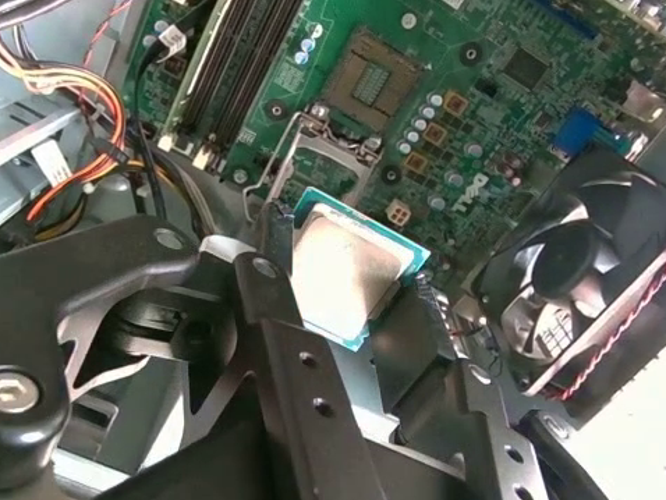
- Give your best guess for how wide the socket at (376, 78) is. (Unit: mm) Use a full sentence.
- From the image, the width of the socket at (376, 78) is estimated at 41 mm.
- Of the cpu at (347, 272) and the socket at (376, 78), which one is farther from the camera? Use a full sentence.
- Of the pair the socket at (376, 78) and the cpu at (347, 272), the one farther out is the socket.
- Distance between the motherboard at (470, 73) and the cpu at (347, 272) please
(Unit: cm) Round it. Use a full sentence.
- The vector from the motherboard at (470, 73) to the cpu at (347, 272) has a length of 20 cm.
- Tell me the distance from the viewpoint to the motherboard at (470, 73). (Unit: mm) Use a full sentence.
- Along the camera's viewing axis, the motherboard at (470, 73) is 292 mm out.
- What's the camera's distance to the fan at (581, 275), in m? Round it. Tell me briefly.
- The fan at (581, 275) is at a depth of 0.22 m.
